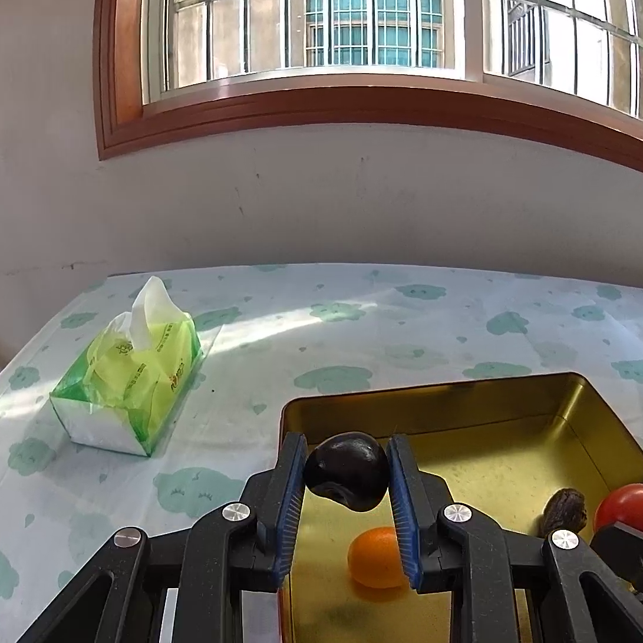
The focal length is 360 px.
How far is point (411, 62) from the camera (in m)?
0.59
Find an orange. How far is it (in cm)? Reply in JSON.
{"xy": [373, 560], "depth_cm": 16.5}
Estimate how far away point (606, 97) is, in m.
0.55
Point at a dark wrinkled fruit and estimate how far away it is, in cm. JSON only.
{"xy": [348, 470], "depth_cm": 10.7}
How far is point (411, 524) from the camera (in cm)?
7.8
